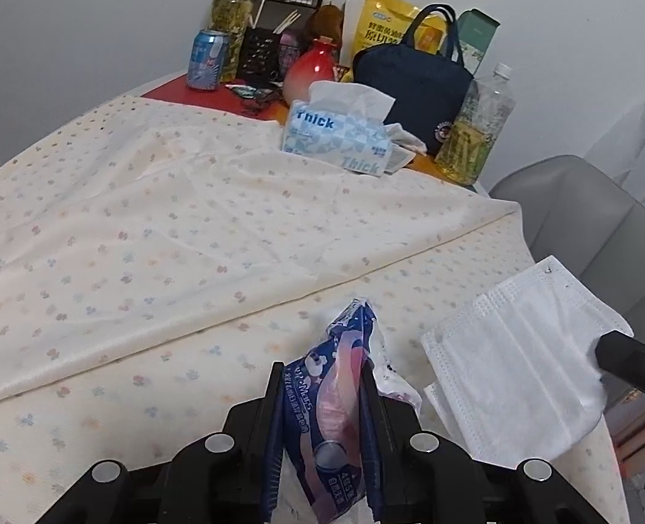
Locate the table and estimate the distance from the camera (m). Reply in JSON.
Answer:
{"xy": [87, 253], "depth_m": 0.244}

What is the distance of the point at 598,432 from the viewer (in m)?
0.26

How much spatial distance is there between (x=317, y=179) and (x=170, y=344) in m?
0.27

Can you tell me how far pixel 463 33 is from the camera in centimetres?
77.2

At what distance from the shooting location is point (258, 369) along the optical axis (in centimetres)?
22.4

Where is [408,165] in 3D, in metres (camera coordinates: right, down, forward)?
(0.148, -0.167, 0.620)

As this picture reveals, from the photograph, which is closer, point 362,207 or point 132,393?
point 132,393

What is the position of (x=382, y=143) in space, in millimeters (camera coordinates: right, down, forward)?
(78, -154, 468)

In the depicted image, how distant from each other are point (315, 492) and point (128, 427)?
0.414 feet

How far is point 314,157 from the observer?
1.535ft

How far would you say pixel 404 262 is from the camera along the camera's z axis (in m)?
0.37

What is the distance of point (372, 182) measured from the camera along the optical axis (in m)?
0.48

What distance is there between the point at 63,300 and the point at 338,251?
0.22 meters

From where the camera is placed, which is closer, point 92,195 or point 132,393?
point 132,393

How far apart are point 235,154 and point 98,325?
0.26 m

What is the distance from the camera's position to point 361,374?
0.11 metres

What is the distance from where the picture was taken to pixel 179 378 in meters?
0.20

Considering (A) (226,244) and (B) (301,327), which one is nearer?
(B) (301,327)
